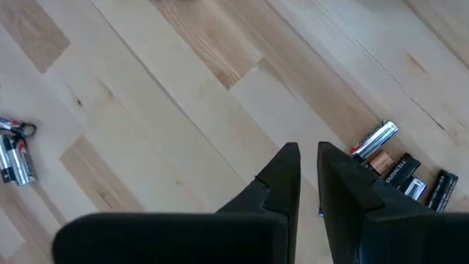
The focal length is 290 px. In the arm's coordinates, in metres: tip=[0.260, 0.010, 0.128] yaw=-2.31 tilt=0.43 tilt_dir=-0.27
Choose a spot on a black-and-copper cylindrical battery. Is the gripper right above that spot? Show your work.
Black-and-copper cylindrical battery: at (1, 140)
Where the gripper would land: (324, 134)
Gap right in the image ~ -0.313 m
Gap up in the image ~ -0.010 m
Image right, in the arm's axes = (cos(yaw), sin(yaw)) = (cos(-2.31), sin(-2.31)) = (-0.674, -0.739)
Image up, in the arm's axes = (-sin(yaw), cos(yaw)) = (0.739, -0.674)
Move = gap right * image right + gap up * image up = -0.313 * (-0.674, -0.739) + (-0.010) * (0.739, -0.674) = (0.204, 0.238) m
New position = tip + move = (0.260, 0.010) + (0.204, 0.238) = (0.464, 0.248) m
Distance to move = sqrt(0.204**2 + 0.238**2) = 0.313 m
Lined up (within 0.02 m)? 0.313 >= 0.02, so no
